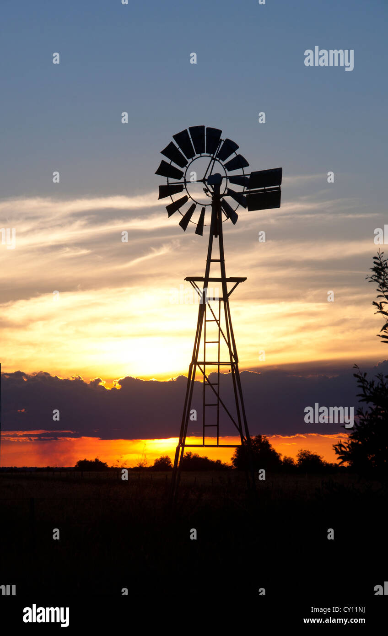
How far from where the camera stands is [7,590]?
35.3 ft

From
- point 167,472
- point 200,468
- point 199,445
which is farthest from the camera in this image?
point 200,468

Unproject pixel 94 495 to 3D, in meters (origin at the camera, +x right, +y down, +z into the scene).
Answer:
(-3.53, 6.26, 20.88)

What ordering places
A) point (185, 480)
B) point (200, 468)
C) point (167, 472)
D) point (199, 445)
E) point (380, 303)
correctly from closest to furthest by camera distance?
point (380, 303)
point (199, 445)
point (185, 480)
point (167, 472)
point (200, 468)

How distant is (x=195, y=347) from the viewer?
1858cm

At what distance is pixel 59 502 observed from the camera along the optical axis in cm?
2255

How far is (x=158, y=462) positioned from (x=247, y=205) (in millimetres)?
41125

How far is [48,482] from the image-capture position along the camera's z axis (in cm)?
4206

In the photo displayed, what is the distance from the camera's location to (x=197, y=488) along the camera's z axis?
83.7ft

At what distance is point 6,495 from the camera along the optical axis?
28125 millimetres

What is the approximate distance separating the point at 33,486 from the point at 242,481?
61.1 ft

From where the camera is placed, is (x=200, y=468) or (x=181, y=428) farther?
(x=200, y=468)

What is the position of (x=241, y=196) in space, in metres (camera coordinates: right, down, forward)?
(1.52, -3.86, 18.78)

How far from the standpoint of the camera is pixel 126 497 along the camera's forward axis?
19.5 m

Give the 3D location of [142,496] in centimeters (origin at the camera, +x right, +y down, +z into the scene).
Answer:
(-169, 579, 1920)

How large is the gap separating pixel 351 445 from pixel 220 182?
10095mm

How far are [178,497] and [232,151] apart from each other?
36.4ft

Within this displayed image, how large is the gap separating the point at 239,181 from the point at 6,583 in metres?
13.3
